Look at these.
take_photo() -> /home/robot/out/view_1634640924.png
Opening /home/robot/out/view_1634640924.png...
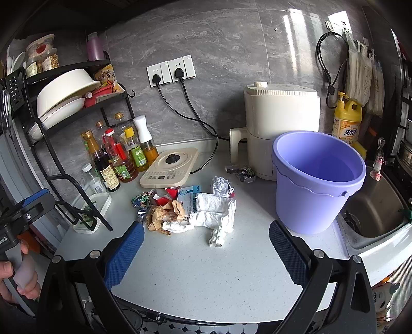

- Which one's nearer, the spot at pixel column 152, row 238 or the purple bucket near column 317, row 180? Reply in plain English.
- The purple bucket near column 317, row 180 is in front.
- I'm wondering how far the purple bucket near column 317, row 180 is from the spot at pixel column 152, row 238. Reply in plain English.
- Roughly 360 mm in a straight line.
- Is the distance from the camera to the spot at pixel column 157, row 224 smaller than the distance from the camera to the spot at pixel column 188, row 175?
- Yep.
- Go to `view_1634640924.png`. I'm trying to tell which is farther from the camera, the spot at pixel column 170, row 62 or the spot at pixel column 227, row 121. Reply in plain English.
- The spot at pixel column 227, row 121, by depth.
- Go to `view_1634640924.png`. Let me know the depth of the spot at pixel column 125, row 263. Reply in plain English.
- The camera is 74 mm from the spot at pixel column 125, row 263.
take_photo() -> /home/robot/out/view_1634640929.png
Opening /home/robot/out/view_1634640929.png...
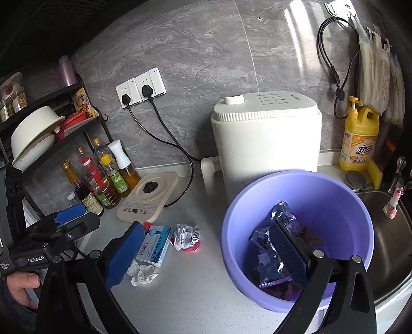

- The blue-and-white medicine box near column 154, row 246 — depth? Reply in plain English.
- Around 333 mm.
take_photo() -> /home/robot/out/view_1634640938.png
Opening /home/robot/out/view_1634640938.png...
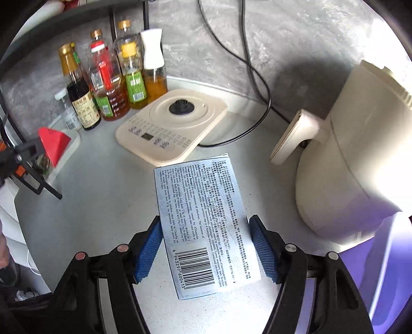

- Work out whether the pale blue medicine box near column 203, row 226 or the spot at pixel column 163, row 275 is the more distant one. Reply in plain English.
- The spot at pixel column 163, row 275 is more distant.
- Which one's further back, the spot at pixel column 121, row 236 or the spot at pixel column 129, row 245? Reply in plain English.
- The spot at pixel column 121, row 236 is further.
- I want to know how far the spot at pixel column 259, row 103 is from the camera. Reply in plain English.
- 324 mm.
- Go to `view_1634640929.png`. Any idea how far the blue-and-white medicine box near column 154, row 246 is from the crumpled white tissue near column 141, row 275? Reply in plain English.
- Roughly 79 mm.
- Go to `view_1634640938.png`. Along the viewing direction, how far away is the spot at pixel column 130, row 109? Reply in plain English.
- Its depth is about 372 mm.
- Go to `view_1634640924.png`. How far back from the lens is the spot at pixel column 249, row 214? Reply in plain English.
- 360 mm.
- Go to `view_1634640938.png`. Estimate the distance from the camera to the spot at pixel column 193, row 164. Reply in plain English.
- About 131 mm from the camera.
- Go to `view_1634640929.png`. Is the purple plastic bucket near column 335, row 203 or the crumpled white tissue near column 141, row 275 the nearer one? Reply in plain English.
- The closer one is the purple plastic bucket.
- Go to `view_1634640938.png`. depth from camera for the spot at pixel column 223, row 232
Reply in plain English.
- That's 110 mm.
